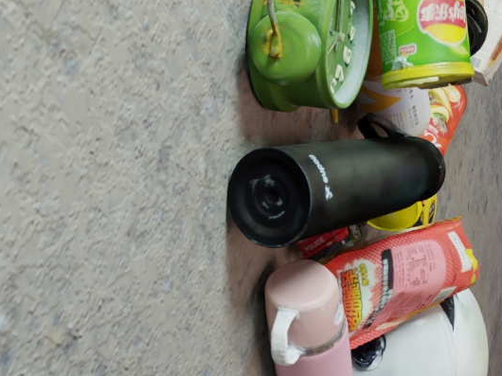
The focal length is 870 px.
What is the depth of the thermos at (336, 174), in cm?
68.6
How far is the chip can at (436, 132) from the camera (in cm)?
93.7
